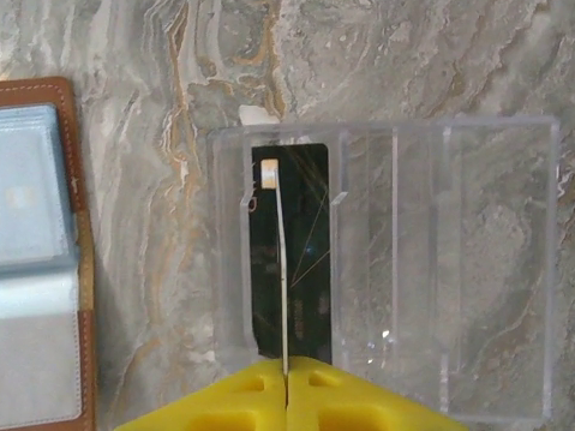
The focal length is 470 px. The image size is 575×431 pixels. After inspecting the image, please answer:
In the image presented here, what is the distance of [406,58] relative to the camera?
20.5cm

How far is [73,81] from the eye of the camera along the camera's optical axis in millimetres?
198

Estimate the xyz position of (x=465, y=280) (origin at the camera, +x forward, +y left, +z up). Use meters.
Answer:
(0.218, -0.082, -0.030)

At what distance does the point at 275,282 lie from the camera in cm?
16.9

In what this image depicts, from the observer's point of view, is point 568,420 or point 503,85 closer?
point 503,85

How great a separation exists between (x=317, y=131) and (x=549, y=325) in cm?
14.3

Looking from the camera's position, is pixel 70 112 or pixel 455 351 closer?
pixel 70 112

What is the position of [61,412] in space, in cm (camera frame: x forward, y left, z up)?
(19.0, 9.2, -8.0)

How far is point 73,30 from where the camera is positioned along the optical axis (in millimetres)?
195

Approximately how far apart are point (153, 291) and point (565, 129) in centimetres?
20.1

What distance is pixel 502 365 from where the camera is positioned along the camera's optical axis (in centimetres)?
22.4

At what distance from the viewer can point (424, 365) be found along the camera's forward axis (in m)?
0.222

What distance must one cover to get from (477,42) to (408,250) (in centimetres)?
9.7

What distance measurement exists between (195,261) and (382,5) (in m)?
0.140

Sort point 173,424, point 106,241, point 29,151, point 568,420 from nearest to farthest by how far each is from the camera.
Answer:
point 173,424 → point 29,151 → point 106,241 → point 568,420

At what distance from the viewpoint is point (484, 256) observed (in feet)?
0.714

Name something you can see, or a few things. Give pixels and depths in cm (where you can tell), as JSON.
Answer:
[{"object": "thin credit card", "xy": [307, 273], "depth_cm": 16.7}, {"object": "clear slotted box", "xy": [493, 273]}]

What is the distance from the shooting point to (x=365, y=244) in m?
0.214
